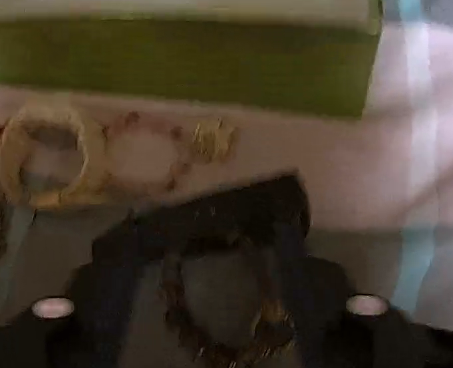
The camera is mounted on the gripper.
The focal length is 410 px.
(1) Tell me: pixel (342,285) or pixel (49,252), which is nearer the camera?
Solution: Should be pixel (342,285).
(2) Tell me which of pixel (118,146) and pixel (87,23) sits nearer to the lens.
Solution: Pixel (87,23) is closer.
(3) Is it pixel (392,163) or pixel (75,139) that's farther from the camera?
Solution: Pixel (75,139) sits farther back.
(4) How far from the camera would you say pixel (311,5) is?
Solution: Maybe 23.9 cm.
